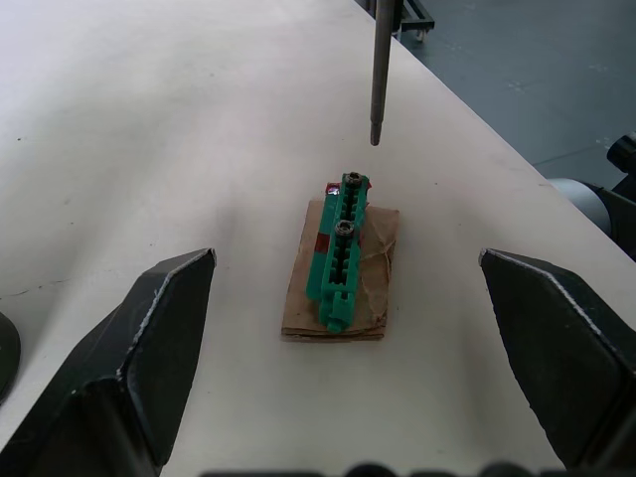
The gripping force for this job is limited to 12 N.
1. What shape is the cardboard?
The cardboard is roughly rectangular and flat.
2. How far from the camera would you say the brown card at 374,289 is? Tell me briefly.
The depth is 10.9 cm.
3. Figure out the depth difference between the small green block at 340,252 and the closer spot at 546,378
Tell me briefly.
3.5 cm.
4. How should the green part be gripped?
Grip it gently by its long sides so the plastic isn't damaged.
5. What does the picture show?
A green plastic part with two screws sits on a piece of brown cardboard on a pale table, between two dark gripper fingers.
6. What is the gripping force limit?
The gripping force limit is 12 N.
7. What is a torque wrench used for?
A torque wrench is used to tighten a fastener to a set torque.
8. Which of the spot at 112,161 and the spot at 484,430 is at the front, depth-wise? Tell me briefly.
It looks like the spot at 484,430 is nearer.
